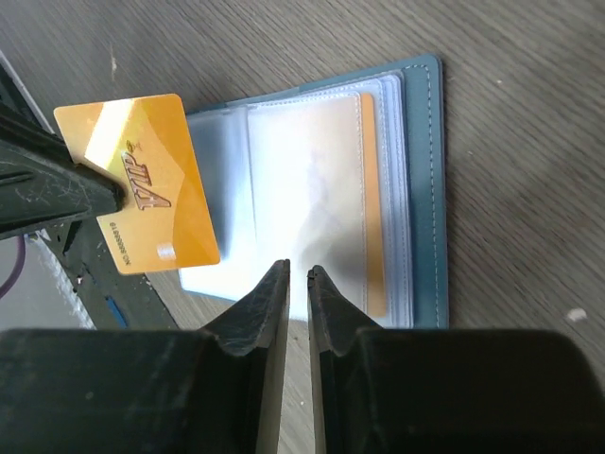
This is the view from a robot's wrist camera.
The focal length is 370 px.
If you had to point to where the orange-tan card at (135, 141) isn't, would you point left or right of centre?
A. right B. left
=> A
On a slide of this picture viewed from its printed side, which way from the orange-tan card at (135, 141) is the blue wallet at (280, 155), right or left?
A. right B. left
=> A
